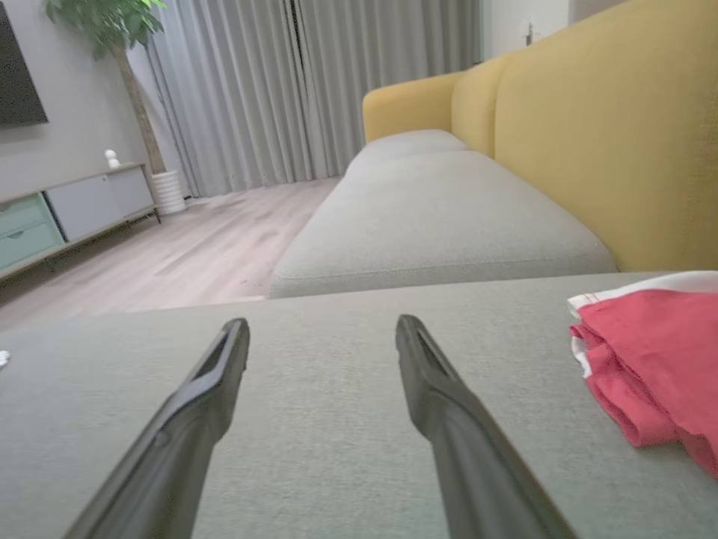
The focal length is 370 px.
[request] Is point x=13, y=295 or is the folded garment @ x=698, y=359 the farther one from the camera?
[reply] point x=13, y=295
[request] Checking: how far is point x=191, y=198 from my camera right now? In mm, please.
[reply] approximately 3885 mm
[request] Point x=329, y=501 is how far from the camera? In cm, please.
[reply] approximately 18.8 cm
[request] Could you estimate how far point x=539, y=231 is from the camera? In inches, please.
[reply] approximately 24.2 in
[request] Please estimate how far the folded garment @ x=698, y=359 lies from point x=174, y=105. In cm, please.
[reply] approximately 428.5 cm
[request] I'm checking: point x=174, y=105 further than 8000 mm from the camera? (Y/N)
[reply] N
